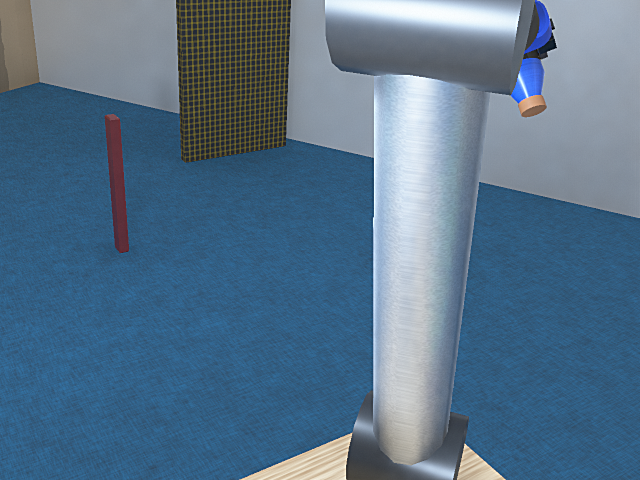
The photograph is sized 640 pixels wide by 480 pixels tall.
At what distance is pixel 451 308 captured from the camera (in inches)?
18.63

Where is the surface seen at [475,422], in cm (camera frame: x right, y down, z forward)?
(38.1, 44.8, 182.3)

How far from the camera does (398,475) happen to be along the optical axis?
595 millimetres

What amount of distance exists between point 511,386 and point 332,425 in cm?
50.9

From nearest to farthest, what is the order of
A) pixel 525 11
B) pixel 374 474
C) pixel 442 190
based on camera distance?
pixel 525 11 → pixel 442 190 → pixel 374 474

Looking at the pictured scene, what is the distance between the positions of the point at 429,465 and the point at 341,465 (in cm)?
20.1

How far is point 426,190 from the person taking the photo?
1.308ft

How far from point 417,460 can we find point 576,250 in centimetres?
227.7

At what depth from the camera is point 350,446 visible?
1.982 feet

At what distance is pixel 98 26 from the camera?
12.723ft

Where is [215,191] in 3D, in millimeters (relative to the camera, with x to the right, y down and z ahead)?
(-420, -195, 2989)

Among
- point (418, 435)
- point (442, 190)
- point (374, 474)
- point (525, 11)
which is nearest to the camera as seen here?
point (525, 11)

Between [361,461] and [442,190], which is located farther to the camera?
[361,461]

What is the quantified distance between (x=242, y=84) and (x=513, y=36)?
9.885 feet

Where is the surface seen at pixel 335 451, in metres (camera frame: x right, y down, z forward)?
(0.016, 0.224, 0.787)

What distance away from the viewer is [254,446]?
5.601 feet

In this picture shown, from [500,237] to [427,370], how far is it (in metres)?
2.327

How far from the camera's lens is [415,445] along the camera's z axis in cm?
57.1

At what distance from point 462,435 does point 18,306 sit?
186.4cm

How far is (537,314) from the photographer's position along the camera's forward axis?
7.503 feet

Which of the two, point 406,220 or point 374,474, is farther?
point 374,474

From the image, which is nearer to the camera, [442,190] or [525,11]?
[525,11]

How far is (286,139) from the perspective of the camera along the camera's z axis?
359.0cm
